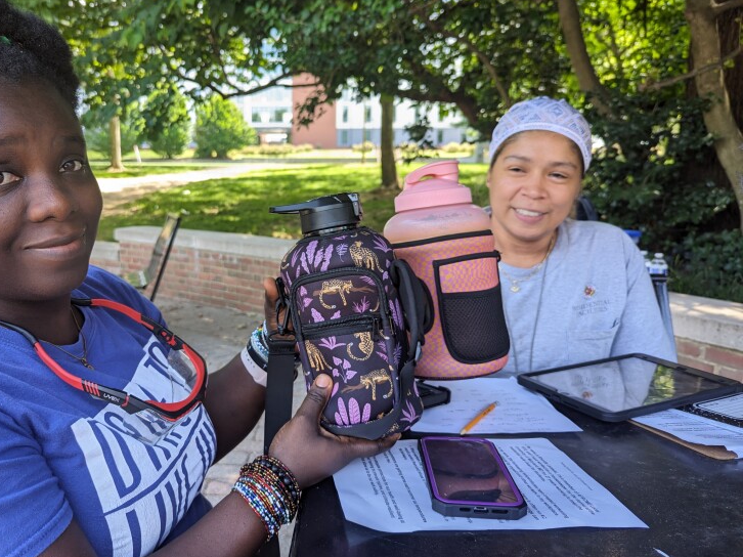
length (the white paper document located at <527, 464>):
27.7 cm
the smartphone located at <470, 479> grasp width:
7.6 cm
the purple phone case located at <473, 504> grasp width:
6.9 cm
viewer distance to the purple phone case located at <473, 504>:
61.1 cm
